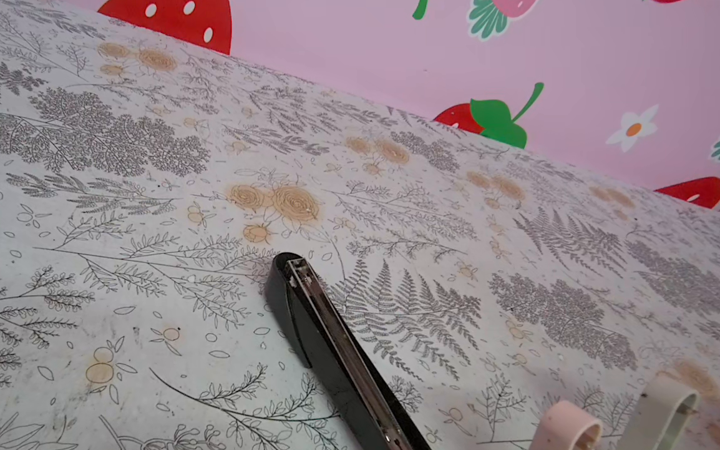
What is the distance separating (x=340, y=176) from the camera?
16.14 inches

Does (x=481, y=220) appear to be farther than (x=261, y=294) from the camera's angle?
Yes

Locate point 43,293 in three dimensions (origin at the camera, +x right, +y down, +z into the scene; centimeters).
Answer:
(-17.0, 3.2, 19.3)

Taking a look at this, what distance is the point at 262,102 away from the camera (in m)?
0.453

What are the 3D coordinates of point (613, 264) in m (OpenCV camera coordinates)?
(0.258, 0.046, 0.509)

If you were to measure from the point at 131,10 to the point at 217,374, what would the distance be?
459 millimetres

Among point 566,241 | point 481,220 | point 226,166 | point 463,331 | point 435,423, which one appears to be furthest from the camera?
point 566,241

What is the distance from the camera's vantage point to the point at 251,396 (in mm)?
206

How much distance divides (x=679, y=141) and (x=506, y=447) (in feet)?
2.134

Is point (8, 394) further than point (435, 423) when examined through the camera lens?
No

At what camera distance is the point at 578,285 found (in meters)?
0.445

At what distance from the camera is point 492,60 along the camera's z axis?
2.033 ft

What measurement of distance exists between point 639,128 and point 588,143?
0.065m

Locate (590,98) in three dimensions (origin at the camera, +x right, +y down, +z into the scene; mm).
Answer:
(296, -149, 681)

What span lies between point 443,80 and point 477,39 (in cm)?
5.3

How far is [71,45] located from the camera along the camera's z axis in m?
0.381

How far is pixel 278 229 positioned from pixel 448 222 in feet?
0.595

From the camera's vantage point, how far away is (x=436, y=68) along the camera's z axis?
608 millimetres

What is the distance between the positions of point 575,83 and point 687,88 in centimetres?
15.4

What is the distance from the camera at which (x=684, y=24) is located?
647 mm

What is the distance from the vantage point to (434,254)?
14.99 inches

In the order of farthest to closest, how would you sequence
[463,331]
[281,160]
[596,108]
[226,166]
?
[596,108]
[281,160]
[226,166]
[463,331]

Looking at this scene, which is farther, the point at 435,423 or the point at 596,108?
the point at 596,108
